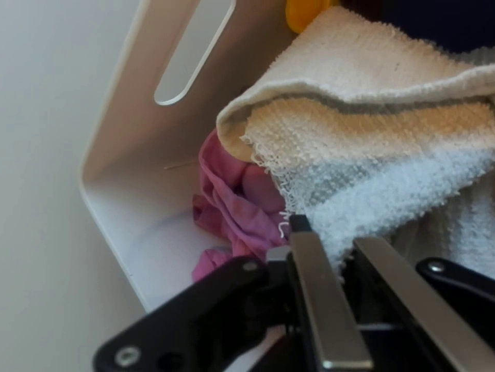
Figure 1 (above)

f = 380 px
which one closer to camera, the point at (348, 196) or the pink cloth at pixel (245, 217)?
point at (348, 196)
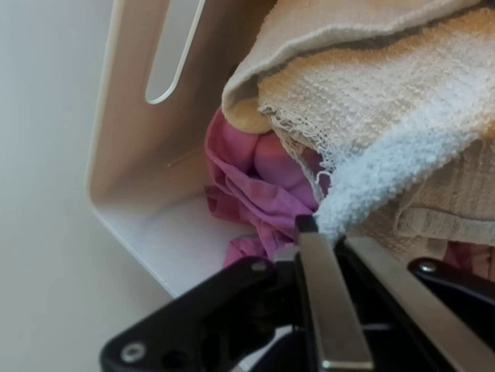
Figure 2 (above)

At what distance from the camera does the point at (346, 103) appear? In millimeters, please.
163
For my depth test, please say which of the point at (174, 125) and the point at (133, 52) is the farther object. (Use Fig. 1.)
point at (174, 125)
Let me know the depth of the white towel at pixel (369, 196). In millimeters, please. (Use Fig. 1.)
148
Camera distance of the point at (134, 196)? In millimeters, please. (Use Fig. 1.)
350
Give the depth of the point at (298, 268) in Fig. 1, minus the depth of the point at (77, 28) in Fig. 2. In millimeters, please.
-320
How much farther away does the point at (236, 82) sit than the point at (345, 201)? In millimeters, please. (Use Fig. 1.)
180
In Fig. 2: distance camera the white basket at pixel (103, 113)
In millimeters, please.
249
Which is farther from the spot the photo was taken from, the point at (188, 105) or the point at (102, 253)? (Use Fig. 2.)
point at (102, 253)
